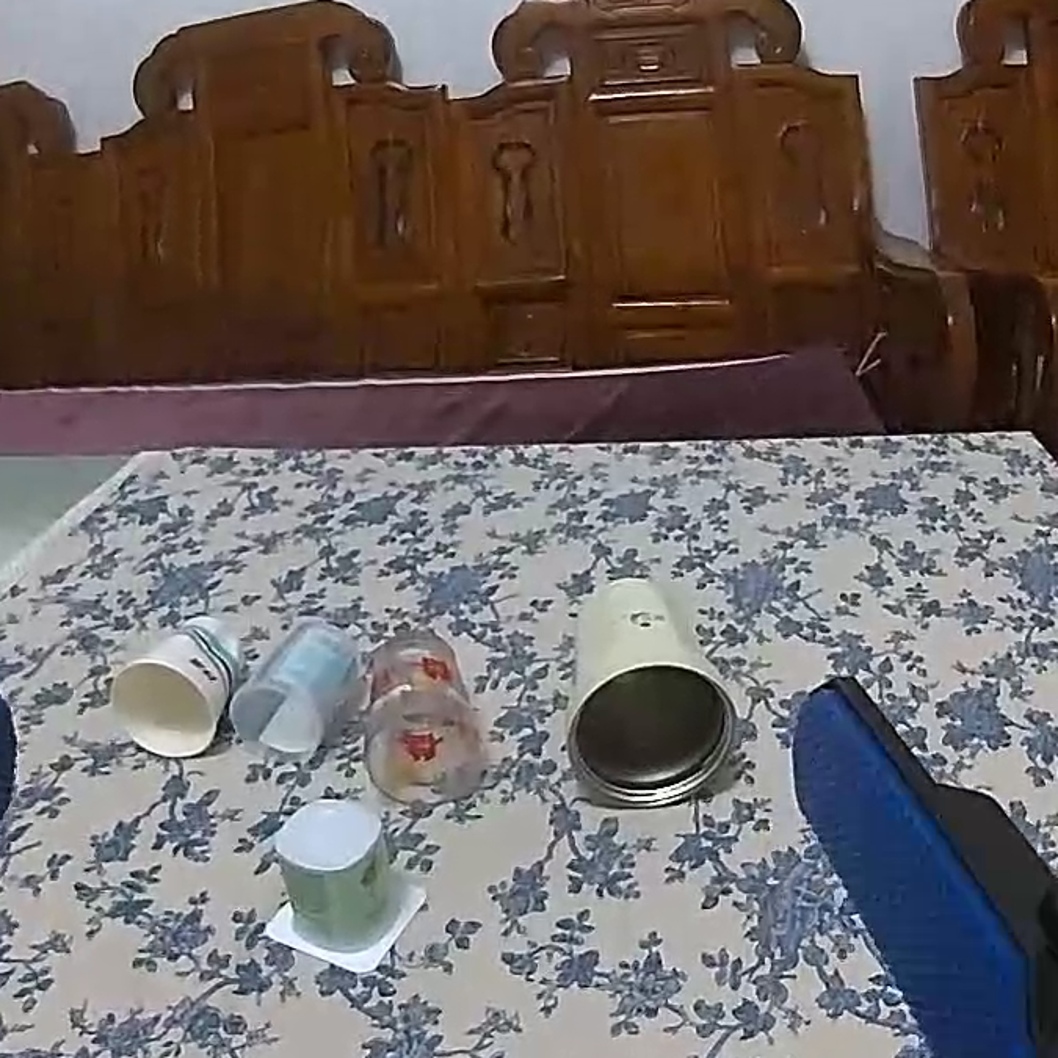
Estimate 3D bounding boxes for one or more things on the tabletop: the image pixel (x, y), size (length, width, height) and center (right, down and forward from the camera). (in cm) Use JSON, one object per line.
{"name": "white paper cup", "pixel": [334, 858], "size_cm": [4.9, 4.3, 6.1], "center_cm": [-8.7, 17.2, 43.5]}

